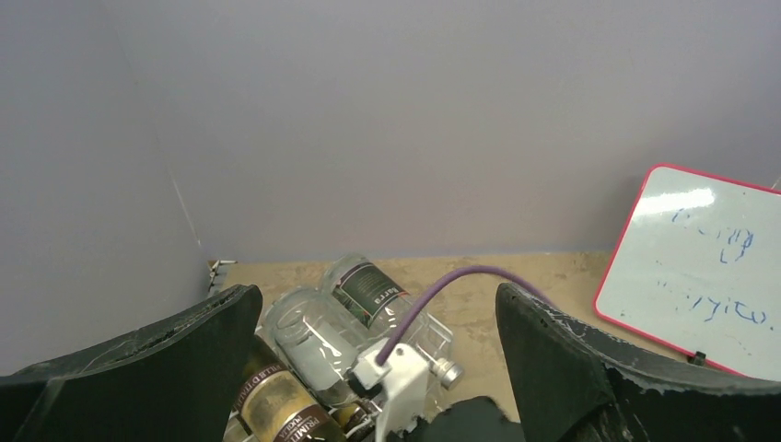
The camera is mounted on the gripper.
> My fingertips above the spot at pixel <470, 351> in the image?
Yes
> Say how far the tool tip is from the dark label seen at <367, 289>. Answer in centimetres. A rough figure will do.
40 centimetres
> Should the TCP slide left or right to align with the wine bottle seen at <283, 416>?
Left
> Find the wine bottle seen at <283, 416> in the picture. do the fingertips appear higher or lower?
Higher
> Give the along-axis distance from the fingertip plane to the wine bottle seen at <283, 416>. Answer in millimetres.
53 millimetres
